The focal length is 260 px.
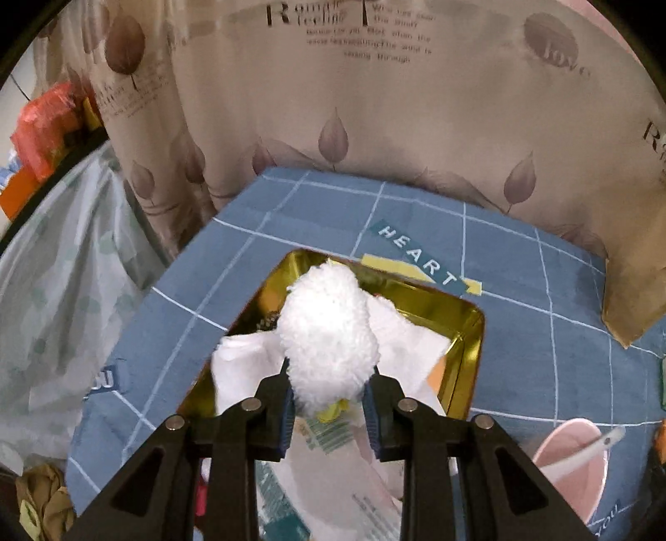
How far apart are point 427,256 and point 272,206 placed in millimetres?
217

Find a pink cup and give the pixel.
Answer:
[574,470]

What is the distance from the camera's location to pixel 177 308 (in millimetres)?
244

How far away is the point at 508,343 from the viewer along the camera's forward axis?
0.662 feet

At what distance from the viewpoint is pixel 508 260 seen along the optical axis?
0.854 ft

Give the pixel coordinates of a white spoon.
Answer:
(582, 451)

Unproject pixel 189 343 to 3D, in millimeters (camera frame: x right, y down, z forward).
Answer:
(-138, 57, 224)

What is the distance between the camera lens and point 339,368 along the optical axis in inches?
3.61

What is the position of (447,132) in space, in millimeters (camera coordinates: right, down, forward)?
(157, -204, 266)

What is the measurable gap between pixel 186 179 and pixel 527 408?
700 mm

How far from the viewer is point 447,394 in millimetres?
179

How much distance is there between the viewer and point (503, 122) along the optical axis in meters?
0.22

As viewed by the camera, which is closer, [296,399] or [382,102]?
[296,399]

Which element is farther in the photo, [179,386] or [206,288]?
[206,288]

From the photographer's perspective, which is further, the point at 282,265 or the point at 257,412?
the point at 282,265

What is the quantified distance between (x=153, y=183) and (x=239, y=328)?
427mm

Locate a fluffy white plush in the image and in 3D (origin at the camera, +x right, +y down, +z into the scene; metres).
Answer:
(328, 337), at (0.000, 0.019, 0.092)

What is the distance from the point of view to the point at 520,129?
21.0 cm

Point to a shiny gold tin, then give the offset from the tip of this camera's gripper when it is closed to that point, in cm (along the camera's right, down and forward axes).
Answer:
(466,328), offset (11.7, 0.1, 6.0)

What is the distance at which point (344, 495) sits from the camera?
0.09m

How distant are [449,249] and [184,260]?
0.32 m

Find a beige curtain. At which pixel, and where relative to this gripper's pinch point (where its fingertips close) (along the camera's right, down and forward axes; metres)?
(416, 125), offset (0.117, -0.249, 0.144)
